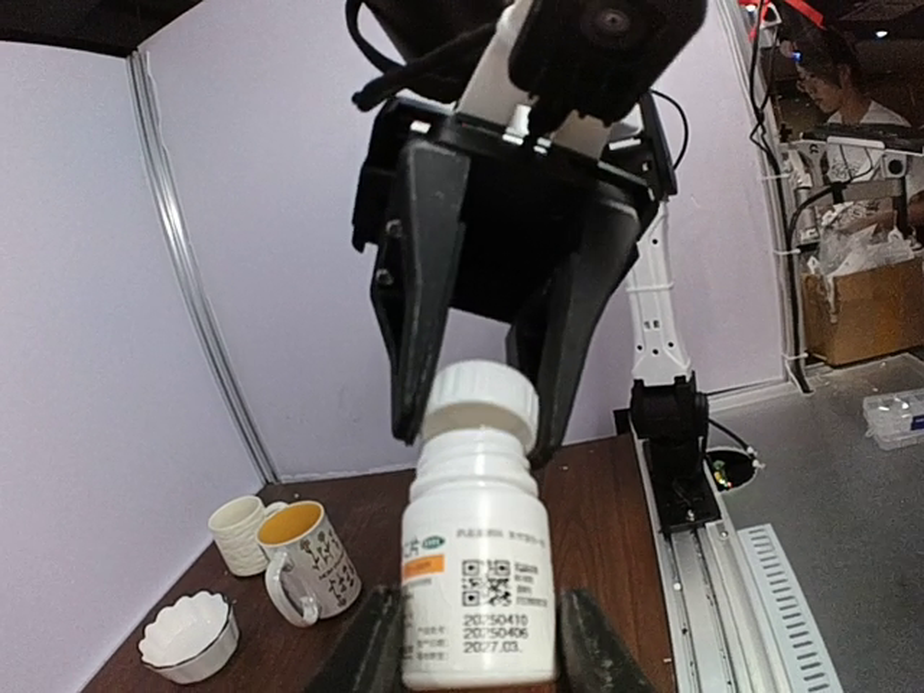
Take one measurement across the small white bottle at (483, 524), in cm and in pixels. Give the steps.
Physical span ≈ 3.0 cm
Edges: (404, 526), (548, 524)
Span in pixels = sqrt((548 - 404)^2 + (526 - 524)^2) = 144 px
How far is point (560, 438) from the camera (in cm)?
11.9
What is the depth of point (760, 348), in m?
0.693
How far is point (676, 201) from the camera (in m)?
0.649
